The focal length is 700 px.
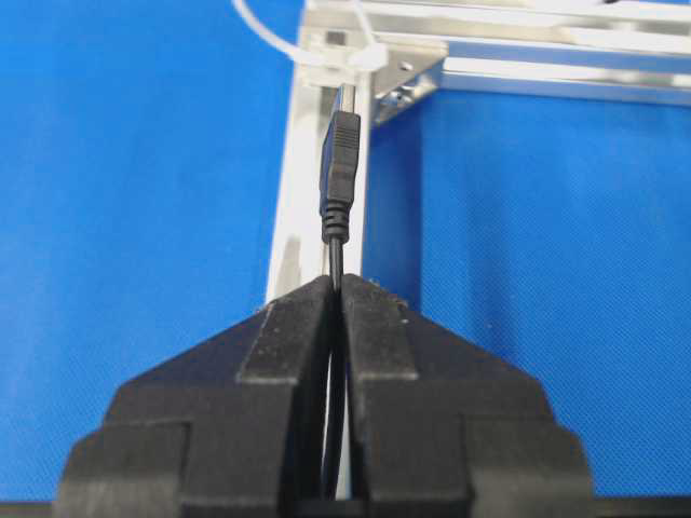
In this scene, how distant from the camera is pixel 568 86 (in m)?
0.287

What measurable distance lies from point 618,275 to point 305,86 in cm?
13.3

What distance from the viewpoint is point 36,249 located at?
265mm

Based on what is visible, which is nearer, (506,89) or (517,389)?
(517,389)

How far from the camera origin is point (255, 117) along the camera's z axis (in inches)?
11.82

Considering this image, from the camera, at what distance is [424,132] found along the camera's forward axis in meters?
0.292

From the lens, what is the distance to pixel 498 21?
0.868ft

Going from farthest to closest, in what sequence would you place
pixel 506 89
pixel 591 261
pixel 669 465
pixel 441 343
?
pixel 506 89 → pixel 591 261 → pixel 669 465 → pixel 441 343

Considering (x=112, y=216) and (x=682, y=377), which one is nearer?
(x=682, y=377)

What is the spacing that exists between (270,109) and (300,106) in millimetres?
54

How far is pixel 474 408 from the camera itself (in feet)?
0.259

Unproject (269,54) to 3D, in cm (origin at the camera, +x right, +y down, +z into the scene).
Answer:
(-3.3, -9.8, 32.2)

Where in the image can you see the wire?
(336,264)

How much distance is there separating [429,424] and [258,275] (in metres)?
0.190

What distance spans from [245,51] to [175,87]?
0.038m

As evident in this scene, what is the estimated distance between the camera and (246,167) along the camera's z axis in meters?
0.286

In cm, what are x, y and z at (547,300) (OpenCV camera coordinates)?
(7.4, 1.1, 25.1)

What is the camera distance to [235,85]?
31.0 centimetres
